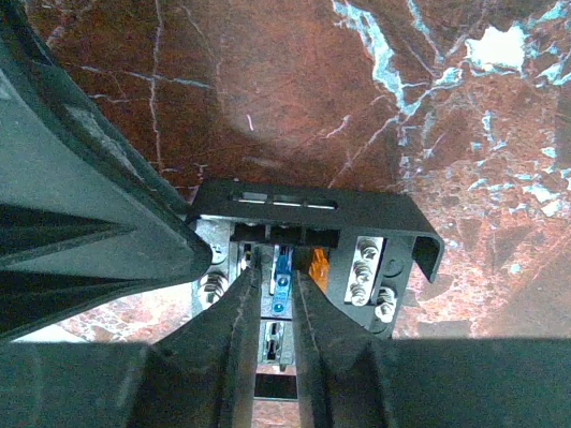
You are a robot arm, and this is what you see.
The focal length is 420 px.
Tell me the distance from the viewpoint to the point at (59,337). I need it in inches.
Roughly 7.6 in.
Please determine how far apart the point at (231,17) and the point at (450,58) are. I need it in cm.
Roughly 7.5 cm.
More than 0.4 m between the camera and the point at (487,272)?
No.
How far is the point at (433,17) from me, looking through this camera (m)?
Roughly 0.139 m.
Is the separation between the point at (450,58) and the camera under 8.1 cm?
No.
